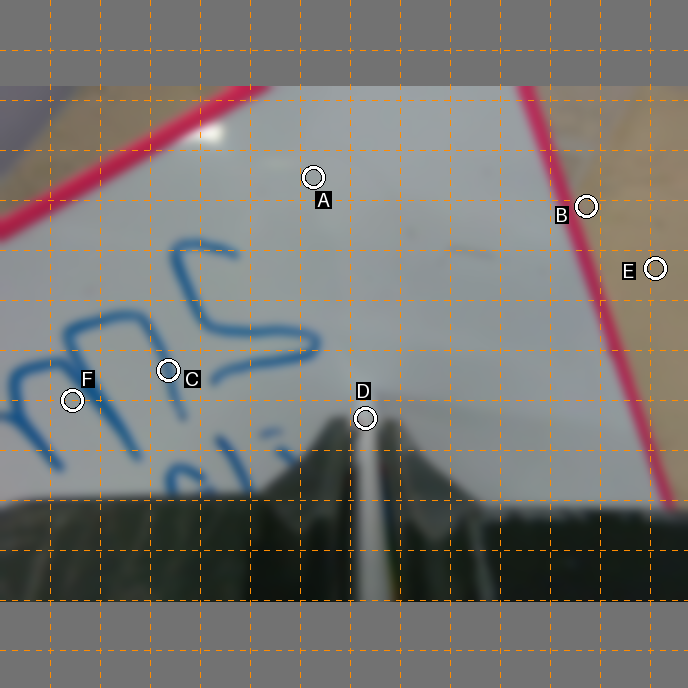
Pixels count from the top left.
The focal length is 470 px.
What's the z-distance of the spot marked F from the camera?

0.172 metres

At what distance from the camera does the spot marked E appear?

0.322 metres

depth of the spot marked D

0.147 metres

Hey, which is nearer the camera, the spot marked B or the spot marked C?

The spot marked C

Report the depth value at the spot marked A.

0.159 metres

